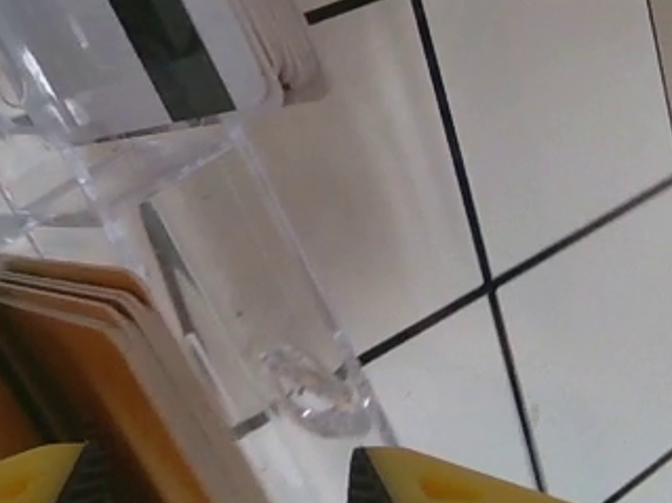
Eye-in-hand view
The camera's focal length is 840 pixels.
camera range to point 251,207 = 0.226 m
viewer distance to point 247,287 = 0.229 m
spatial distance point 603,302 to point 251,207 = 0.146 m
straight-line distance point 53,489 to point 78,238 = 0.129 m
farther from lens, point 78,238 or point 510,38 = Point 510,38
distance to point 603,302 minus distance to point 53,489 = 0.232 m
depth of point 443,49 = 0.256 m
